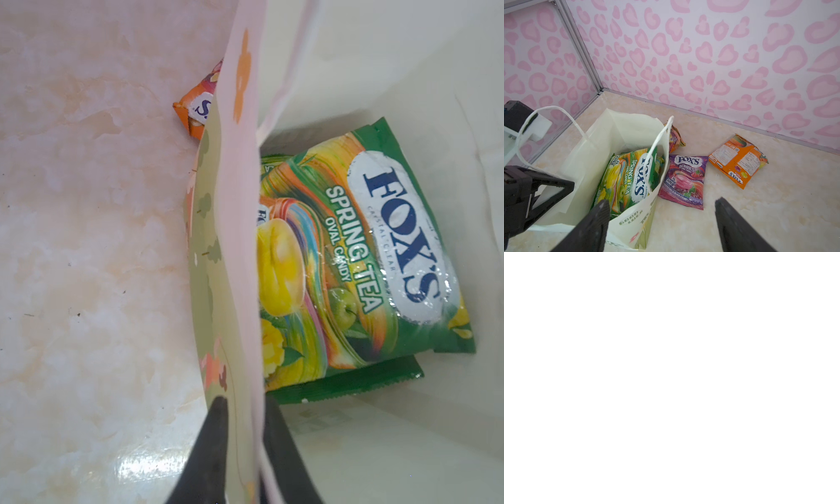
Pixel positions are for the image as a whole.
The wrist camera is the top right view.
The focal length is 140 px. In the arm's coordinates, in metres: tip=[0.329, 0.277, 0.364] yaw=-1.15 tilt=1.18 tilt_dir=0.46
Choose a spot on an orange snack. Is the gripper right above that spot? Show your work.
Orange snack: pixel (738, 161)
Going straight down, the gripper lands at: (673, 244)
Offset right in the picture ≈ 0.215 m
Offset up in the picture ≈ 0.193 m
Picture right, in the arm's axes = (cos(yaw), sin(yaw)) = (cos(-1.15), sin(-1.15)) = (0.408, -0.913)
Picture up, in the arm's axes = (-sin(yaw), cos(yaw)) = (0.913, 0.408)
Move = offset right × picture right + offset up × picture up = 0.215 × (0.408, -0.913) + 0.193 × (0.913, 0.408) = (0.264, -0.118) m
New position = tip + move = (0.329, 0.277) + (0.264, -0.118) = (0.593, 0.159) m
Length of the move = √(0.264² + (-0.118)²) = 0.289 m
Lined up (within 0.02 m)? 0.289 ≥ 0.02, so no
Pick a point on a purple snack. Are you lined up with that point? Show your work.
Purple snack: pixel (685, 181)
Going straight down, the gripper lands at: (673, 244)
Offset right in the picture ≈ 0.043 m
Offset up in the picture ≈ 0.135 m
Picture right, in the arm's axes = (cos(yaw), sin(yaw)) = (cos(-1.15), sin(-1.15)) = (0.408, -0.913)
Picture up, in the arm's axes = (-sin(yaw), cos(yaw)) = (0.913, 0.408)
Move = offset right × picture right + offset up × picture up = 0.043 × (0.408, -0.913) + 0.135 × (0.913, 0.408) = (0.141, 0.016) m
New position = tip + move = (0.329, 0.277) + (0.141, 0.016) = (0.470, 0.293) m
Length of the move = √(0.141² + 0.016²) = 0.142 m
Lined up (within 0.02 m)? 0.142 ≥ 0.02, so no
